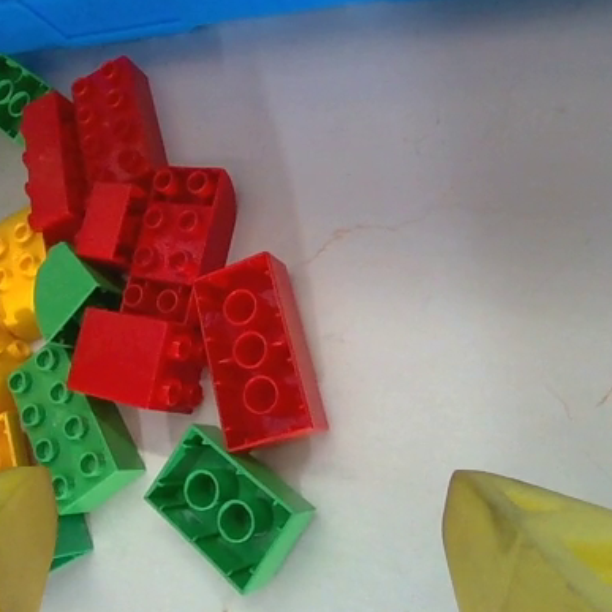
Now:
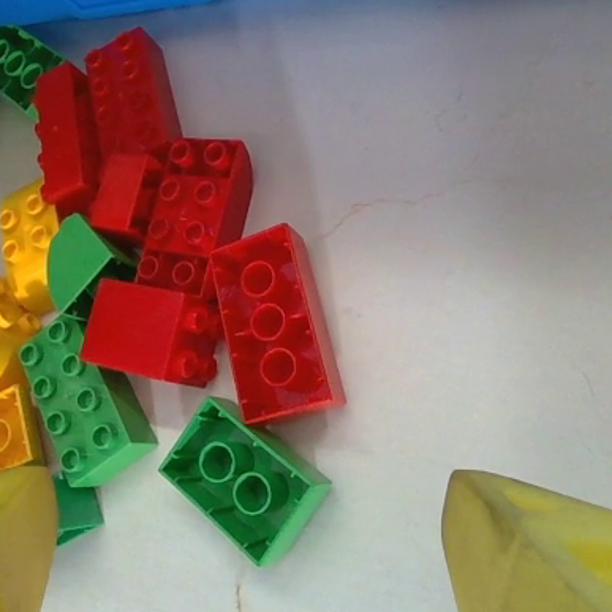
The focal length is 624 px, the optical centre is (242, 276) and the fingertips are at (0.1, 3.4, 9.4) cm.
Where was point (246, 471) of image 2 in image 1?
[230, 498]
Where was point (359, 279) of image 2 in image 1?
[341, 304]
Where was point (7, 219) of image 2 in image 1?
out of view
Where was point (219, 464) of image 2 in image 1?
[204, 491]
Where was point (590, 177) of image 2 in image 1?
[565, 203]
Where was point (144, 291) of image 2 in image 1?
[129, 320]
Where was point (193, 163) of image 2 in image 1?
[176, 192]
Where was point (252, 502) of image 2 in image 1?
[236, 529]
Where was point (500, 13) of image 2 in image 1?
[476, 40]
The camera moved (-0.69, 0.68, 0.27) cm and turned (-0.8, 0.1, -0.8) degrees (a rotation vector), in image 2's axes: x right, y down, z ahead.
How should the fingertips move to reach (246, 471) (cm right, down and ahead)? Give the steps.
In image 1: (230, 498)
Lens distortion: small
Corrected for the turn = (230, 498) rotated by (0.8, -0.1, 0.8) degrees = (226, 488)
Shift in x = 226 - 246 = -20 px
Pixels from centre = 226 - 242 = -16 px
Depth = (focal length * move right - pixels from centre * move ahead) / shift = (624 * (-0.69) - (-16) * 0.27) / (-20) = (-430.56 - (-4.32)) / (-20) = -426.24 / (-20) = 21.3 cm
Right of the camera = (x - centre x) * depth / focal length = (246 - 242) * 21.3 / 624 = 0.1 cm
Down from the camera = (y - centre y) * depth / focal length = (471 - 276) * 21.3 / 624 = 6.7 cm
From the fingertips = (right, down, depth) - fingertips = (0.1, 6.7, 21.3) - (0.1, 3.4, 9.4) = (0.0, 3.3, 11.9) cm
If I closed now, would that point be between the fingertips? no
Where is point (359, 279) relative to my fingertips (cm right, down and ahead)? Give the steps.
In image 1: (341, 304)
Lens distortion: small
Corrected for the turn = (341, 304) rotated by (0.8, -0.1, 0.8) degrees = (339, 297)
Shift in x = 339 - 359 = -20 px
Pixels from centre = 339 - 242 = 97 px
Depth = (focal length * move right - pixels from centre * move ahead) / shift = (624 * (-0.69) - 97 * 0.27) / (-20) = (-430.56 - 26.19) / (-20) = -456.75 / (-20) = 22.8 cm
Right of the camera = (x - centre x) * depth / focal length = (359 - 242) * 22.8 / 624 = 4.3 cm
Down from the camera = (y - centre y) * depth / focal length = (279 - 276) * 22.8 / 624 = 0.1 cm
From the fingertips = (right, down, depth) - fingertips = (4.3, 0.1, 22.8) - (0.1, 3.4, 9.4) = (4.2, -3.3, 13.4) cm
If I closed now, would that point be between the fingertips? no
